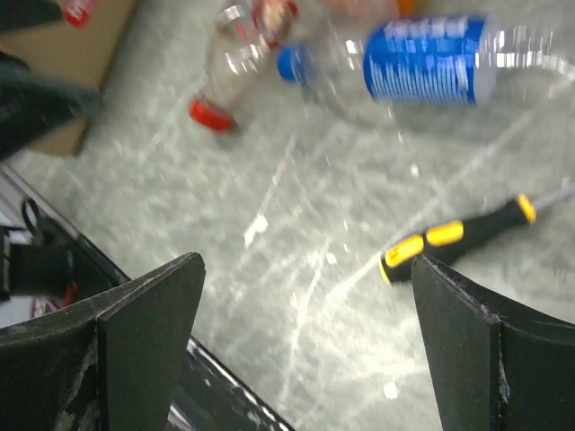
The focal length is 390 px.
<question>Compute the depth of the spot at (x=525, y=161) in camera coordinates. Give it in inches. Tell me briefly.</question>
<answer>About 9.6 inches.</answer>
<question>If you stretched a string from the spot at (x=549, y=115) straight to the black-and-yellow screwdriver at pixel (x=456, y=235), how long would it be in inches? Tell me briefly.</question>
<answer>Roughly 4.0 inches in a straight line.</answer>
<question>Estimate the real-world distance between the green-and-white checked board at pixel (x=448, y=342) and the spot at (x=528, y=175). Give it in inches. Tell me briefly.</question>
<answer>I can't spot any green-and-white checked board.</answer>
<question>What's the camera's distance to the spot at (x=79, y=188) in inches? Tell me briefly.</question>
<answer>Approximately 21.2 inches.</answer>
